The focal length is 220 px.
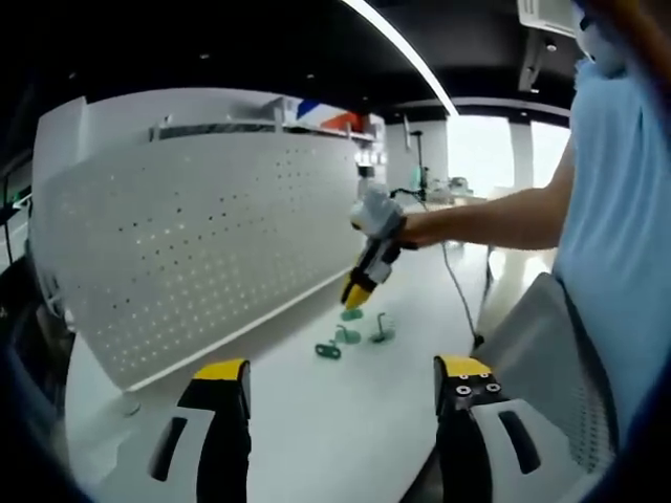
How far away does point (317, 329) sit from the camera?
1.332 ft

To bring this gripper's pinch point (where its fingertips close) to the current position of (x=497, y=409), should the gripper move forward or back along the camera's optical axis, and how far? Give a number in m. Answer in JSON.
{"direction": "back", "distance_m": 0.074}

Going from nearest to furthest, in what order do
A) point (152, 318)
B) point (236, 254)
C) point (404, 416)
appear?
1. point (404, 416)
2. point (152, 318)
3. point (236, 254)

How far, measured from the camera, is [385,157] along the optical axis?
4.726 meters

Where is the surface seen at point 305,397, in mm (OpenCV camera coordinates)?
(-46, 193, 259)

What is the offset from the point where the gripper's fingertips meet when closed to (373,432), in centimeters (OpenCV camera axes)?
(4.4, 15.8, 7.7)

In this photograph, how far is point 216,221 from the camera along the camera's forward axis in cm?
32.8

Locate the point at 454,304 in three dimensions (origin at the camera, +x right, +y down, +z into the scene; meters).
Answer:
(0.255, 0.106, 0.438)

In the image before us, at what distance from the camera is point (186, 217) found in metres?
0.284

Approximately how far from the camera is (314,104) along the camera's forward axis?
11.134 ft

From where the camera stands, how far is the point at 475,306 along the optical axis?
415 millimetres

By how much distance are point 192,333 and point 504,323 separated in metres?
0.506

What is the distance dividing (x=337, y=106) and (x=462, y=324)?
4.598m

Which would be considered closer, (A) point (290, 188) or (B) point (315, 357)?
(B) point (315, 357)

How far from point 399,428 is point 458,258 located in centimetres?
60.6

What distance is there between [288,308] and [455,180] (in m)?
3.937

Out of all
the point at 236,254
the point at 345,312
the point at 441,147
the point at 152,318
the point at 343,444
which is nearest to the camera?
the point at 343,444

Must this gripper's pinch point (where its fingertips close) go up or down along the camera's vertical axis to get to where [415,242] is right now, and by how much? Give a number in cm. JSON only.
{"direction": "up", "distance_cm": 7.3}

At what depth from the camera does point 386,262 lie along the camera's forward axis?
1.103 feet

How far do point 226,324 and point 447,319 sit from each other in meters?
0.426

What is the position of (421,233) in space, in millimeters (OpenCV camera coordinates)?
(133, -37, 339)

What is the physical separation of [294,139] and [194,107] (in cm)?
278.1

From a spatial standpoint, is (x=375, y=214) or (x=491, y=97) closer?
(x=375, y=214)

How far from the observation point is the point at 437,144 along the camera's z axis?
4.557 meters

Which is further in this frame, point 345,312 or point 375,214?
point 345,312

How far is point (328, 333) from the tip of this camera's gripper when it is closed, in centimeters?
28.4

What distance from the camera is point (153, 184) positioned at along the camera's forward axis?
229 millimetres
